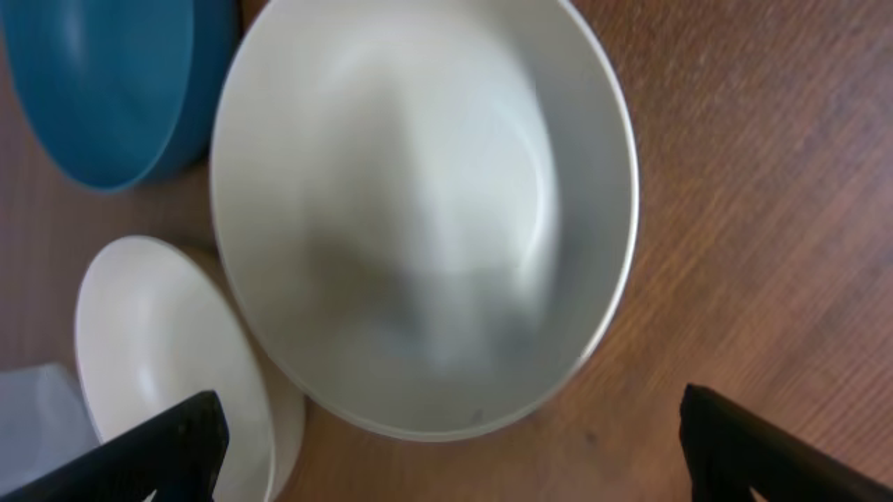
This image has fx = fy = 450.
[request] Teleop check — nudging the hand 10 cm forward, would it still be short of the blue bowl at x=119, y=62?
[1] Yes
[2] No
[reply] [1]
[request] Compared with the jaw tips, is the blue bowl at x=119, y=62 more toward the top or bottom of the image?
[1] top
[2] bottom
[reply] [1]
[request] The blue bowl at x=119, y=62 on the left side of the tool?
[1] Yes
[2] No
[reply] [1]
